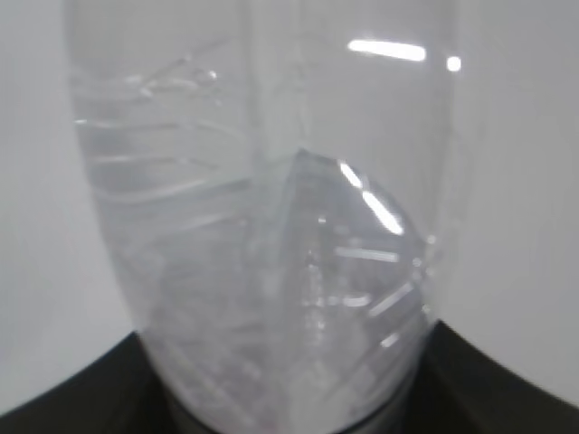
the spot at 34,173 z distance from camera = 30.0 centimetres
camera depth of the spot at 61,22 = 33.6 centimetres
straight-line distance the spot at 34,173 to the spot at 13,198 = 2.8 centimetres
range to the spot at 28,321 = 28.7 centimetres
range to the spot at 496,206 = 32.1 centimetres
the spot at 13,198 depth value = 27.7 centimetres
